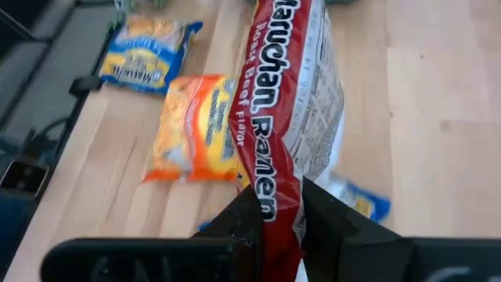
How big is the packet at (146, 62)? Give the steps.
Real size: about 10.9 cm
Opposite edges: (138, 90), (160, 19)
Size in the image = sqrt((160 - 138)^2 + (90 - 19)^2) = 74 px
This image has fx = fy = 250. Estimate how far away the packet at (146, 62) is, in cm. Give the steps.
Depth = focal length * real size / size in the image = 250 * 10.9 / 74 = 36.8 cm
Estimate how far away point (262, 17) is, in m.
0.097
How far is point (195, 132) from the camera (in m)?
0.273
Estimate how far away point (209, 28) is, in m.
0.377
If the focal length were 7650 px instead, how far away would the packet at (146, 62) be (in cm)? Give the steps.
Depth = focal length * real size / size in the image = 7650 * 10.9 / 74 = 1126.8 cm
